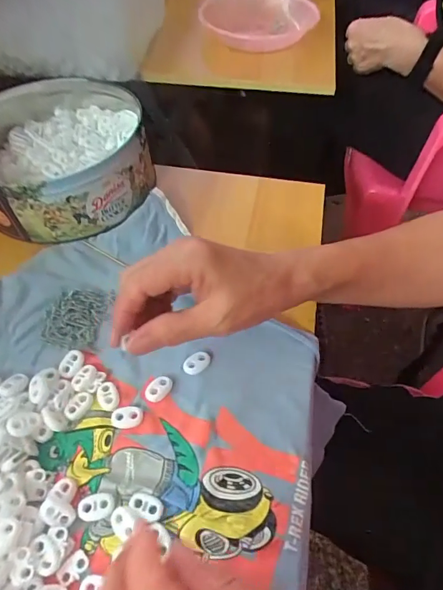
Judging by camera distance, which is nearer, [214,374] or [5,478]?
[5,478]

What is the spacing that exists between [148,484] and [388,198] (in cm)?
70.6

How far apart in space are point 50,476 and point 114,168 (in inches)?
10.41

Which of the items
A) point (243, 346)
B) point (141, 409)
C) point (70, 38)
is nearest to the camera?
point (141, 409)

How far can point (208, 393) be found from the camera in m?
0.319

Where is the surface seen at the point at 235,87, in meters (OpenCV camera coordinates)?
(0.021, -0.309, 0.623)

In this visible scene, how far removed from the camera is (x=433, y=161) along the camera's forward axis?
654 mm

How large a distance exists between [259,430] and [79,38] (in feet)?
1.925

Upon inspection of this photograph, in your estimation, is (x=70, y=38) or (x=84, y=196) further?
(x=70, y=38)

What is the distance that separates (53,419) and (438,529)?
1.299 ft

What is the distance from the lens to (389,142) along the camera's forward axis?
2.648 feet

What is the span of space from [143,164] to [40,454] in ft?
0.945

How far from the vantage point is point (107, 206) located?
1.336ft

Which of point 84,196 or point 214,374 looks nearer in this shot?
point 214,374

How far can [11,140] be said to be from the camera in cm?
46.7

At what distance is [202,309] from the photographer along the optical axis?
0.274 metres

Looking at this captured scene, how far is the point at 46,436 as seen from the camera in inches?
11.64

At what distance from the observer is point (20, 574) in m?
0.240

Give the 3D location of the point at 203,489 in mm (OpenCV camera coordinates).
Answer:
(-12, 130, 278)

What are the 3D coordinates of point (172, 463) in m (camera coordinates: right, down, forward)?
(-0.034, 0.117, 0.290)

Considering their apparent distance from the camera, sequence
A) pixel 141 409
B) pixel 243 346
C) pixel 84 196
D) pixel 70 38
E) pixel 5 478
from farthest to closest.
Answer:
1. pixel 70 38
2. pixel 84 196
3. pixel 243 346
4. pixel 141 409
5. pixel 5 478

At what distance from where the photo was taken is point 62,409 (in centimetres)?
30.7

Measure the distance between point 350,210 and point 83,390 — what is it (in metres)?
0.674
